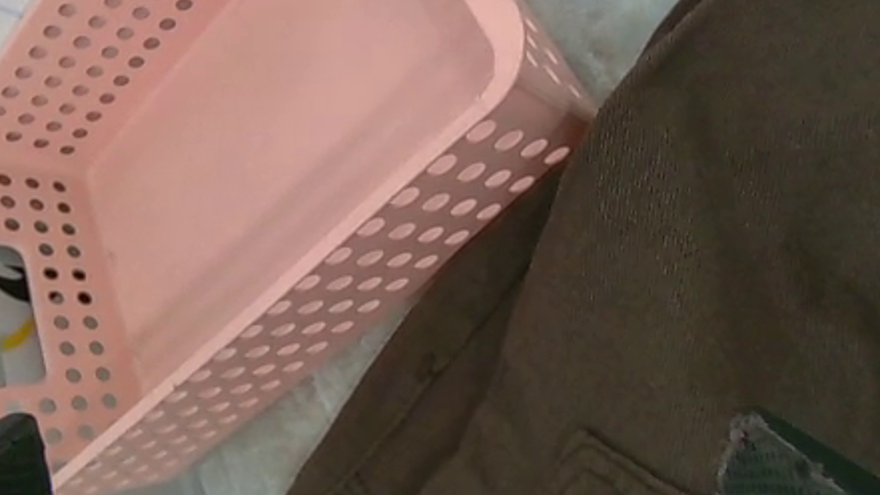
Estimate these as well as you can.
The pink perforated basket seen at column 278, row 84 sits 28.9 centimetres from the gripper's fingertips.
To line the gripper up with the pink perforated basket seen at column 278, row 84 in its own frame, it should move 4.8 centimetres to the left and 5.1 centimetres down.
